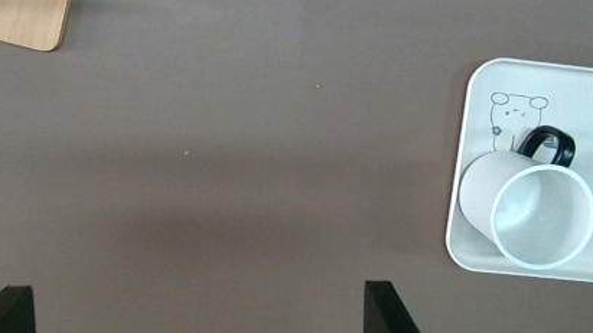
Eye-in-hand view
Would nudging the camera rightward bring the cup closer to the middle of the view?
Yes.
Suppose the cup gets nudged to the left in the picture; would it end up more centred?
Yes.
